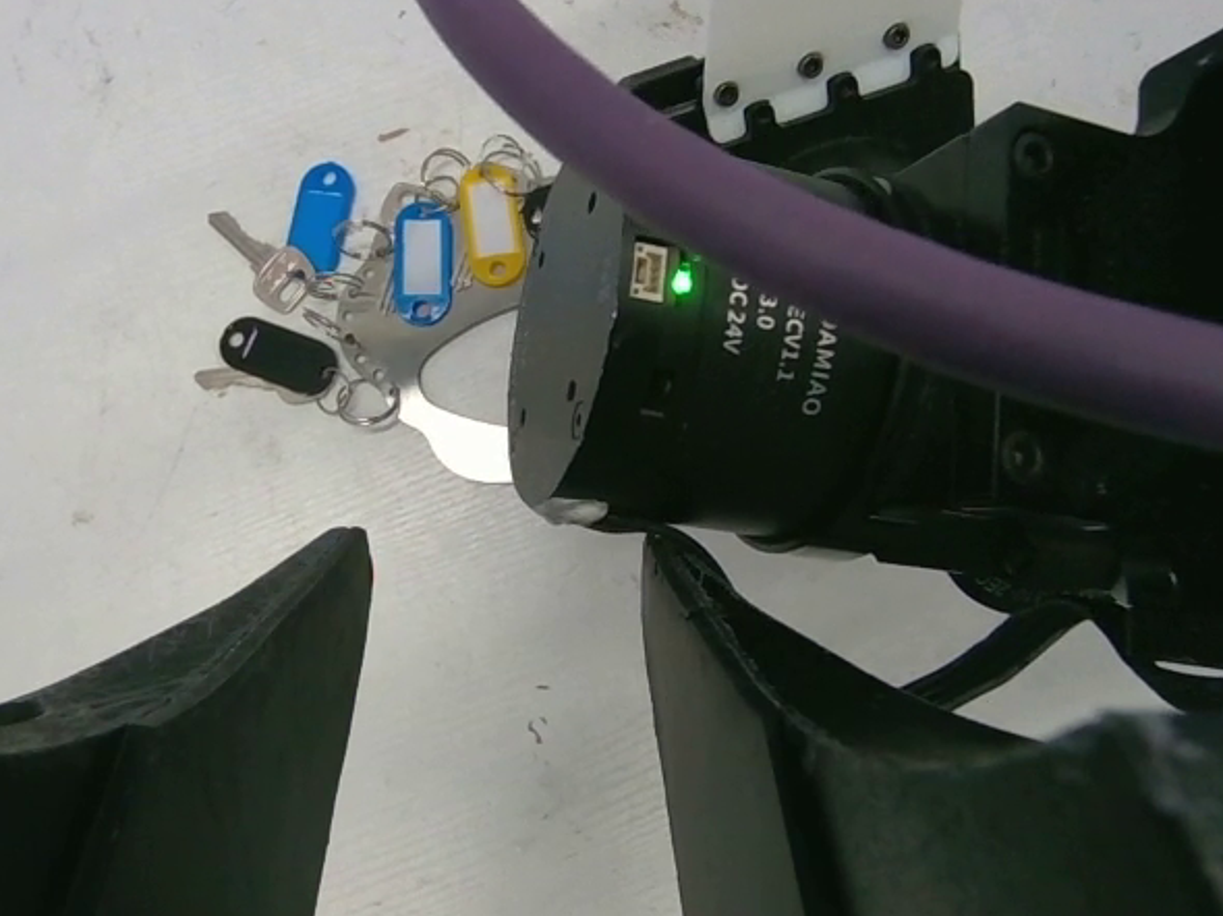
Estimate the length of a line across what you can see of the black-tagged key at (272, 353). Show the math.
True span: about 4.7 cm
Endpoints: (225, 334), (332, 377)
Apparent span = sqrt((332 - 225)^2 + (377 - 334)^2) = 115 px
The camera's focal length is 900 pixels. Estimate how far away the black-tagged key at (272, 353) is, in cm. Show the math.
Distance from the camera = focal length * true span / apparent span = 900 * 4.7 / 115 = 36.8 cm
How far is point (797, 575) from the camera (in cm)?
32.7
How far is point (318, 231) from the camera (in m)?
0.355
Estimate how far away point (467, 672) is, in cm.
32.9
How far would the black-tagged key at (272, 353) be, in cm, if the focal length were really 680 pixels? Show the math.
Distance from the camera = focal length * true span / apparent span = 680 * 4.7 / 115 = 27.8 cm
